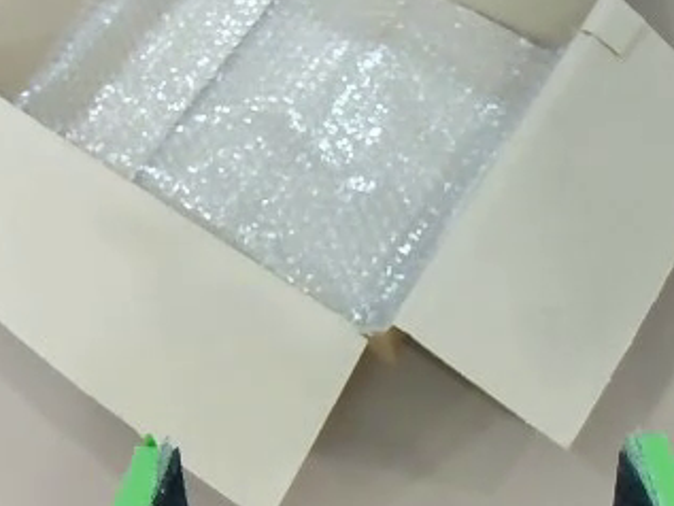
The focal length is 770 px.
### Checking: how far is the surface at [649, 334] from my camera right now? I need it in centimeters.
46.2

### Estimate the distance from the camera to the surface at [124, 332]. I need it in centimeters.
43.6

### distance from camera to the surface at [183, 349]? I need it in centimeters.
42.2

